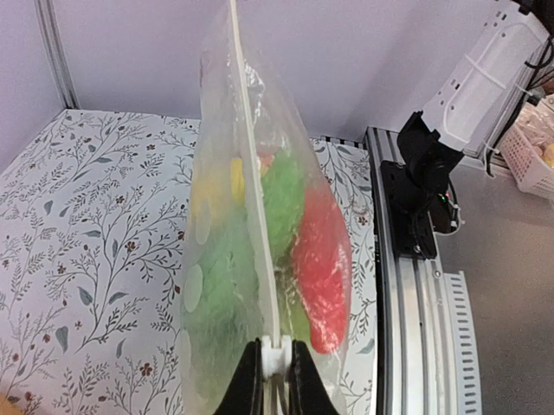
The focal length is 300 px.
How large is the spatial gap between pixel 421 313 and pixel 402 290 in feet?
0.135

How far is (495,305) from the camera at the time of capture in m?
0.331

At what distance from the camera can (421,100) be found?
1.735 feet

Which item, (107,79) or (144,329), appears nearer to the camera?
(144,329)

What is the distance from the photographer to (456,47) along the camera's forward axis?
0.432 metres

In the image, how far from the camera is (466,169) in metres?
0.532

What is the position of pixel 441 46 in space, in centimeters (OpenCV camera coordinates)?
(31.2, -29.5, 43.7)

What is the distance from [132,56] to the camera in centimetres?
52.4

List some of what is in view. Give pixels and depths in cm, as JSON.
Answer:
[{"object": "zip-top bag", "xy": [216, 259], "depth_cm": 15.0}]

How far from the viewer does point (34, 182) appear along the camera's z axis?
0.410 m

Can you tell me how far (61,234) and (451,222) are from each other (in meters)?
0.606

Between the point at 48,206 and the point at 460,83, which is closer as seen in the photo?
the point at 460,83

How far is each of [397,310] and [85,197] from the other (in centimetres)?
47.8

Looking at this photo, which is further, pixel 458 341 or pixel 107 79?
pixel 107 79

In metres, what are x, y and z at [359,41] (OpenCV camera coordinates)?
(0.153, -0.292, 0.462)

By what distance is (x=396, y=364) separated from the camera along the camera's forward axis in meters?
0.280

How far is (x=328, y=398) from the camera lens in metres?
0.060

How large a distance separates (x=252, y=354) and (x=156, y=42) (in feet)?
1.979
